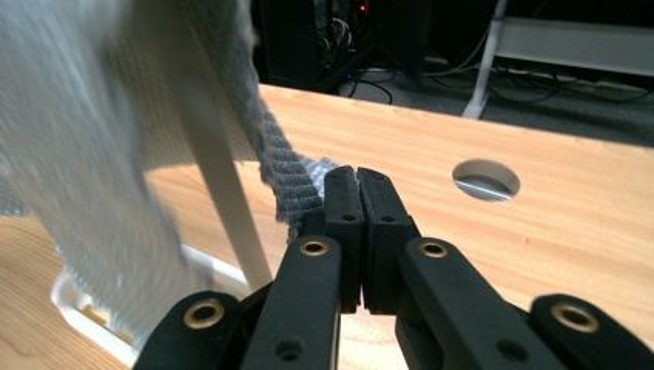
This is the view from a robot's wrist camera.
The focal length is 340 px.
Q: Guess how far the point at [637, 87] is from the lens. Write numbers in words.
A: five feet
